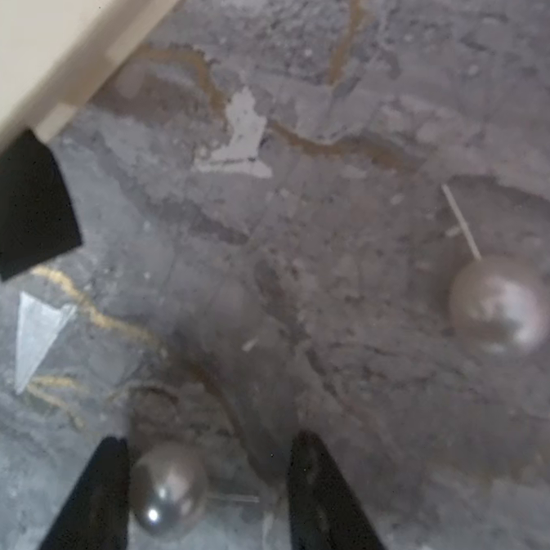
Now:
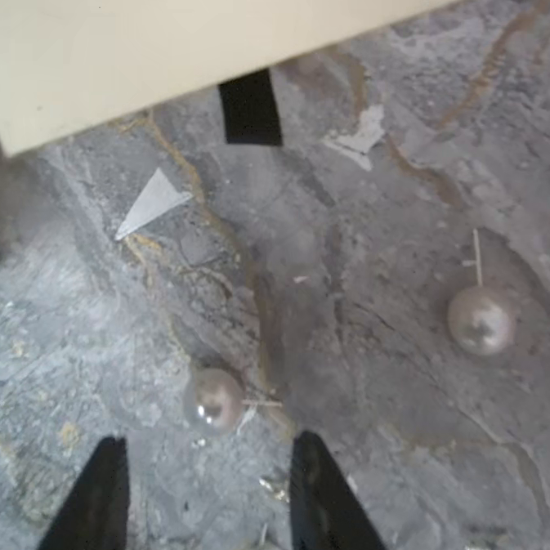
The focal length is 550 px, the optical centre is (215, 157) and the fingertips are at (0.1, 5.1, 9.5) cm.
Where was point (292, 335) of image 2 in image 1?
[273, 413]
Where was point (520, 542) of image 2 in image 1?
out of view
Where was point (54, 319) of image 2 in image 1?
out of view
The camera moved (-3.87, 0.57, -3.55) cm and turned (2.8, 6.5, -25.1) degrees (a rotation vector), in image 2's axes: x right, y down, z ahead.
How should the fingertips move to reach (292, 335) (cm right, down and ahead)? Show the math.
Match in image 1: (273, 413)
Lens distortion: small
Without the rotation = (273, 413) rotated by (-2.8, -6.5, 25.1) degrees = (90, 434)
Shift in x = 90 - 292 = -202 px
Pixels from centre = 90 - 215 = -125 px
Depth = (focal length * move right - pixels from centre * move ahead) / shift = (550 * (-3.87) - (-125) * (-3.55)) / (-202) = (-2128.5 - 443.75) / (-202) = -2572.25 / (-202) = 12.7 cm
Right of the camera: about 1.8 cm
Down from the camera: about 3.8 cm
Offset = (right, down, depth) - fingertips = (1.8, 3.8, 12.7) - (0.1, 5.1, 9.5) = (1.7, -1.3, 3.2) cm
Between the fingers? no
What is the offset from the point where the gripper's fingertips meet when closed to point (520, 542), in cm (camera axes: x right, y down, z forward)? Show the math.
Match in image 1: out of view, so can't triangulate
Estimated depth: about 13.4 cm
Right of the camera: about 7.5 cm
Down from the camera: about 8.8 cm
Offset = (right, down, depth) - fingertips = (7.5, 8.8, 13.4) - (0.1, 5.1, 9.5) = (7.4, 3.7, 3.9) cm
Between the fingers? no
